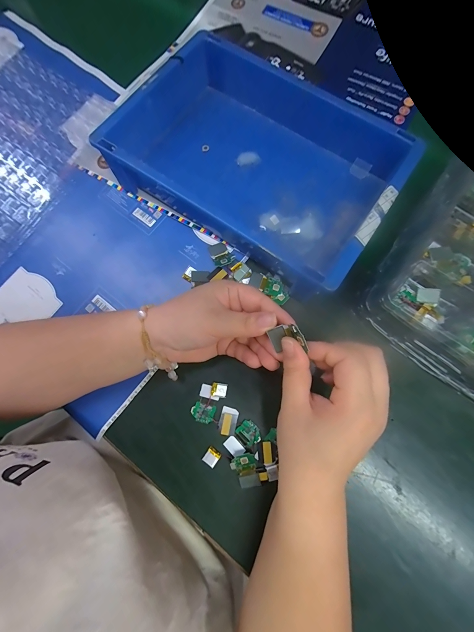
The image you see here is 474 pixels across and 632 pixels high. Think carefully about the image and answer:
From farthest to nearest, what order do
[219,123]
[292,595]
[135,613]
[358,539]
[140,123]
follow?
[219,123] > [140,123] > [358,539] > [292,595] > [135,613]

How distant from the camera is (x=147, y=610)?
0.560 ft

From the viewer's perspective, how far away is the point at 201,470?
292 mm

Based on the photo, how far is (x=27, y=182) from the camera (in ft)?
1.18

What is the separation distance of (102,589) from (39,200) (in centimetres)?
40.7

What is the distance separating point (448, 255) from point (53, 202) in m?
0.47

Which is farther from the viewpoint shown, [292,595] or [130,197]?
[130,197]

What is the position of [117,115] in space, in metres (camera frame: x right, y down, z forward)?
(-0.132, -0.221, 0.300)

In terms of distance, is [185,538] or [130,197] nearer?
[185,538]

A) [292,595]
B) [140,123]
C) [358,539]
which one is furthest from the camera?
[140,123]

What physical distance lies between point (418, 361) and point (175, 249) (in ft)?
0.98

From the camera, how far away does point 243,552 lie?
268 mm

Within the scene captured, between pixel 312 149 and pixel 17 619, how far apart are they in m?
0.49

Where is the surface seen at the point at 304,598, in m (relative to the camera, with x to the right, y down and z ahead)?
(0.049, 0.208, 0.200)

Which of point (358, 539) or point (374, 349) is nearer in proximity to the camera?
point (374, 349)

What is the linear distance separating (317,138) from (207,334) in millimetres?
307

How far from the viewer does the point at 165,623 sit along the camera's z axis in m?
0.17

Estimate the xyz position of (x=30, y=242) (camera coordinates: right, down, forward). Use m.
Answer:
(-0.263, -0.094, 0.347)

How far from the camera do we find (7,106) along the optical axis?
383 mm

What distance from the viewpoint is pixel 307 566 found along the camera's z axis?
0.665 ft

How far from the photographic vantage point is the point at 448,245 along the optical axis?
0.28m

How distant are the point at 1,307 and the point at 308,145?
44.2 centimetres

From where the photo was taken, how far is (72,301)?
13.00 inches
